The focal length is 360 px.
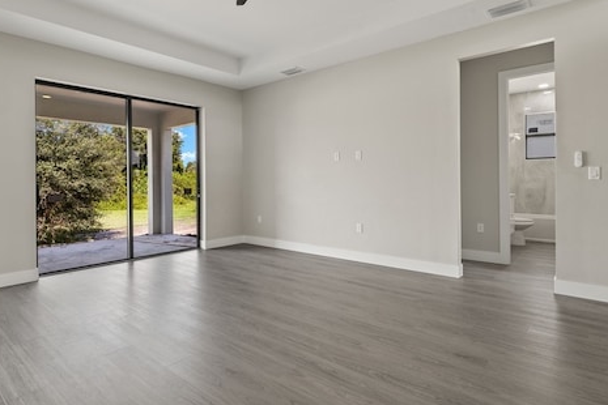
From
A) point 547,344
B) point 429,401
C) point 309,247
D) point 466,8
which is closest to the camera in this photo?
point 429,401

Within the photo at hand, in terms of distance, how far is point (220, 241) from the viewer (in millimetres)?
6260

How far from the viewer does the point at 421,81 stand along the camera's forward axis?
4.51m

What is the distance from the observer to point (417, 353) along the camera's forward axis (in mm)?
2490

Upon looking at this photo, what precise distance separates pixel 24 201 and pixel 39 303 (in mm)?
1379

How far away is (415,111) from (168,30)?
3.29 m

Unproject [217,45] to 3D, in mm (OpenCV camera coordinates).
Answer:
(-1237, -2248, 4926)

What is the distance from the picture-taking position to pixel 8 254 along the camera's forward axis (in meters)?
3.80

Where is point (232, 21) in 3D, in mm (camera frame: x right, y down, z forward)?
(-881, -2203, 4201)

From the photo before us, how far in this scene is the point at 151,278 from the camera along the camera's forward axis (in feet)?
13.5

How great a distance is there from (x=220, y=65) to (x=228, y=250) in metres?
2.95

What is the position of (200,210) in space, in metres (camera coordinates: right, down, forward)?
(-1.79, 0.14, 6.08)

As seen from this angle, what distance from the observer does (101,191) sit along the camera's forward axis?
5.07m

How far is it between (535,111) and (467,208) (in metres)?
3.54

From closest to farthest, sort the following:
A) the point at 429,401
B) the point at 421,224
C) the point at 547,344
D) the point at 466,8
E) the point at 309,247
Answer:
the point at 429,401
the point at 547,344
the point at 466,8
the point at 421,224
the point at 309,247

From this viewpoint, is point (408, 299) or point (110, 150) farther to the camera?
point (110, 150)

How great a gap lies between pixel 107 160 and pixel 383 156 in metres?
3.94

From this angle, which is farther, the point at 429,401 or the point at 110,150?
the point at 110,150

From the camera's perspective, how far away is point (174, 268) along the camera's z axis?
4.63 metres

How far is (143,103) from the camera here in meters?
5.30

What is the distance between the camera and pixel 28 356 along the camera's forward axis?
228 centimetres

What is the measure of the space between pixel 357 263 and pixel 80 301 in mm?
3349

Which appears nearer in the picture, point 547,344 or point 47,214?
point 547,344
